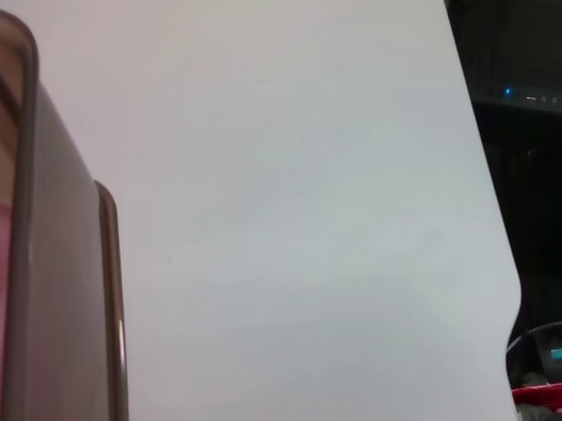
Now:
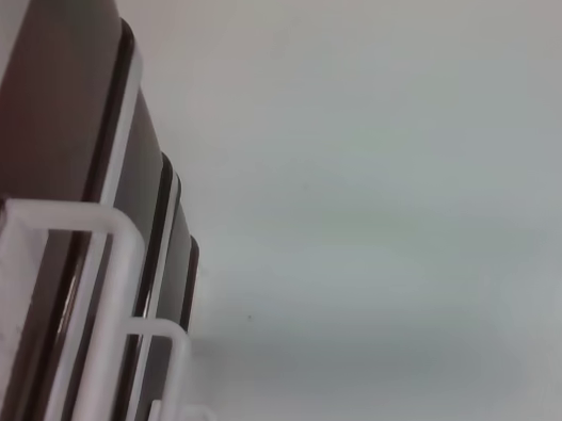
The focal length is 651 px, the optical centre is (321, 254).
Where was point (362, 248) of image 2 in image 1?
[240, 320]
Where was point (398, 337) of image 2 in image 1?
[295, 408]
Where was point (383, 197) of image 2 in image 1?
[252, 258]
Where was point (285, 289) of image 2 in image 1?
[166, 386]
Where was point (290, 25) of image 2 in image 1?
[117, 88]
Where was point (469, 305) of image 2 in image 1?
[362, 354]
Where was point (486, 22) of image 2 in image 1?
[324, 43]
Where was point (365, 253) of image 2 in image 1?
[244, 324]
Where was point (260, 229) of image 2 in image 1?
[127, 325]
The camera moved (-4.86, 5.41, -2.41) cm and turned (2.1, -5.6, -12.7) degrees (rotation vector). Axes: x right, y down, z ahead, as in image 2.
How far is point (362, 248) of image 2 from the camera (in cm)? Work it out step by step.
In image 1: (240, 320)
Lens distortion: small
Corrected for the turn = (240, 320) rotated by (-2.1, 5.6, 12.7) degrees = (288, 331)
Parallax in y = 331 − 248 = 83 px
Pixels from centre = 331 − 254 = 77 px
Depth = (focal length × move down − pixels from centre × move ahead) ÷ parallax = (651 × 5.41 − 77 × (-2.41)) ÷ 83 = (3521.91 − (-185.57)) ÷ 83 = 3707.48 ÷ 83 = 44.7 cm
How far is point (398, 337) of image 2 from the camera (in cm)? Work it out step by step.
In image 1: (295, 408)
Lens distortion: small
Corrected for the turn = (295, 408) rotated by (-2.1, 5.6, 12.7) degrees = (322, 430)
Parallax in y = 430 − 337 = 93 px
Pixels from centre = 430 − 254 = 176 px
Depth = (focal length × move down − pixels from centre × move ahead) ÷ parallax = (651 × 5.41 − 176 × (-2.41)) ÷ 93 = (3521.91 − (-424.16)) ÷ 93 = 3946.07 ÷ 93 = 42.4 cm
